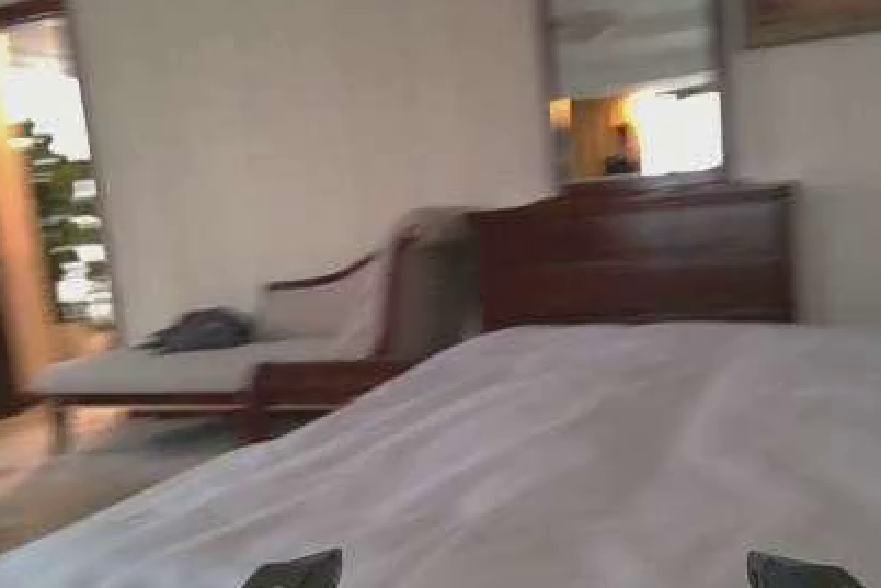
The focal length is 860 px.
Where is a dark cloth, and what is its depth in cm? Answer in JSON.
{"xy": [204, 330], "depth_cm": 378.8}
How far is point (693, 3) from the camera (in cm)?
318.7
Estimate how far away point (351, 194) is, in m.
3.816
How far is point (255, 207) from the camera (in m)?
3.984
